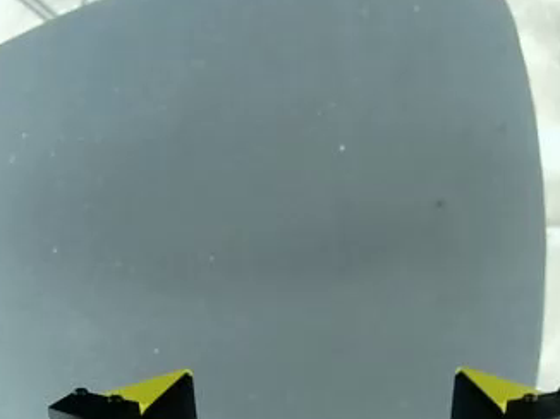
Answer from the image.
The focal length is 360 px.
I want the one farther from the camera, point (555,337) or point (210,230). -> point (555,337)
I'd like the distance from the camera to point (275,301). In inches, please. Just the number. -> 13.0
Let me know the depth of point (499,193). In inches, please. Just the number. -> 12.4
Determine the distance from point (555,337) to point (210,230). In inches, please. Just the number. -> 50.3
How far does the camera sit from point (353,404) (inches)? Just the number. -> 12.3
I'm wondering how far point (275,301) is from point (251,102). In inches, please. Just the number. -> 7.6
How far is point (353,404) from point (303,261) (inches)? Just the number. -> 5.9
